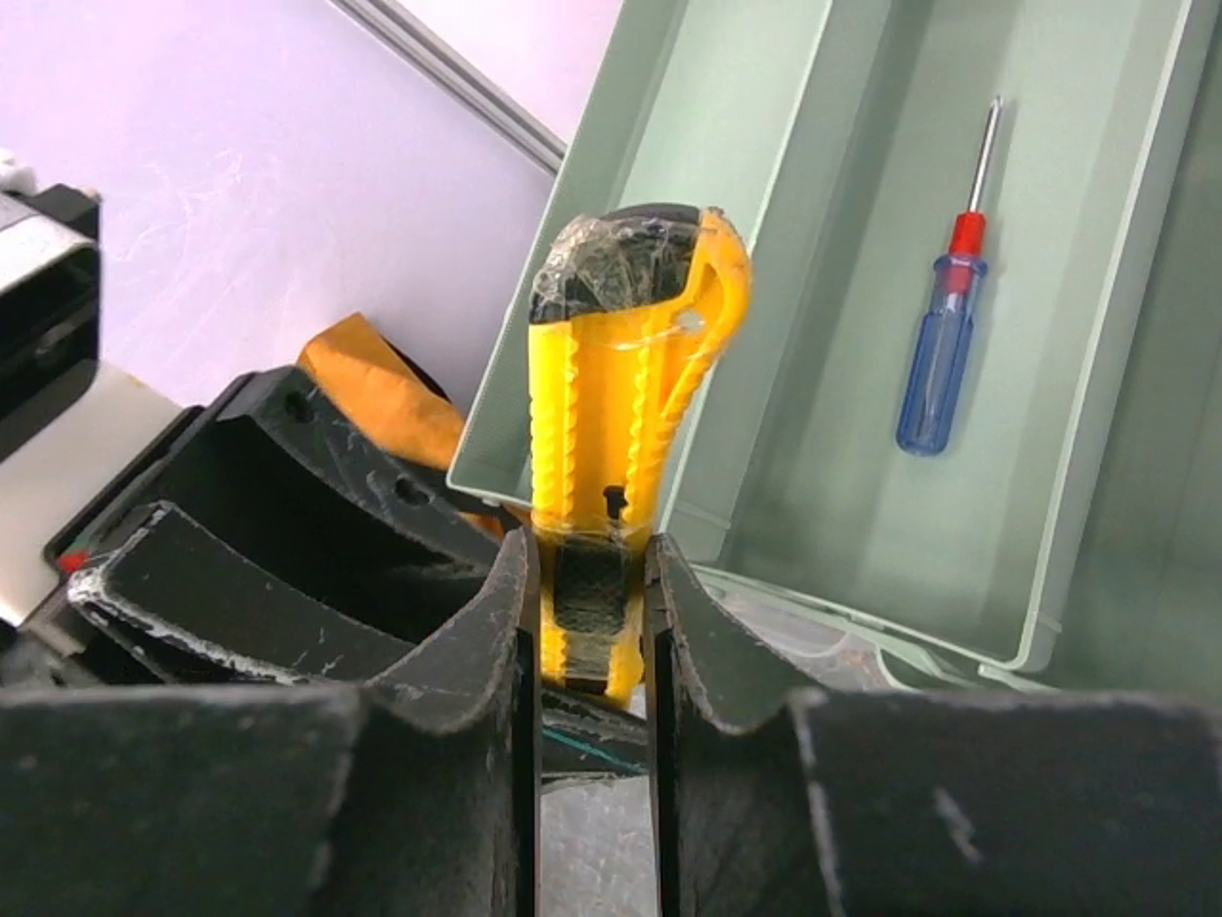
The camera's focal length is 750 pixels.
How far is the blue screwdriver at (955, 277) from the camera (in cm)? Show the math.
Physical span ~ 2.1 cm
Endpoints: (933, 273), (980, 283)
Span in the image = sqrt((980 - 933)**2 + (283 - 273)**2) = 48 px
Distance = focal length * physical span / span in the image = 750 * 2.1 / 48 = 32.8 cm
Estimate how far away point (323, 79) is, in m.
0.715
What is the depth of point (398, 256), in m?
0.799
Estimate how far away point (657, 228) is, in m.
0.111
